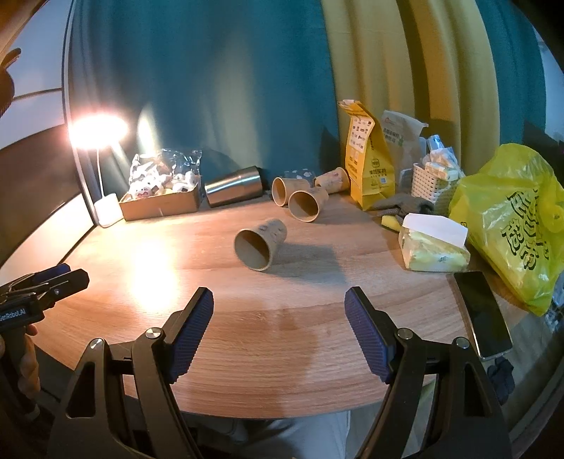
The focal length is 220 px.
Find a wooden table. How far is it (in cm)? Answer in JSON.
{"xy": [246, 353], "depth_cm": 22.8}
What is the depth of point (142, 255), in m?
0.40
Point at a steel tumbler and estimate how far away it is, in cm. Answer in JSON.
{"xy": [234, 186], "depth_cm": 55.9}
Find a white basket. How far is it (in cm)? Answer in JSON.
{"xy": [431, 186], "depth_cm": 37.7}
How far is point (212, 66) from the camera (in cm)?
44.7
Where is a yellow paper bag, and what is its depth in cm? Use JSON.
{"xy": [368, 165], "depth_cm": 44.5}
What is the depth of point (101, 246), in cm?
43.6
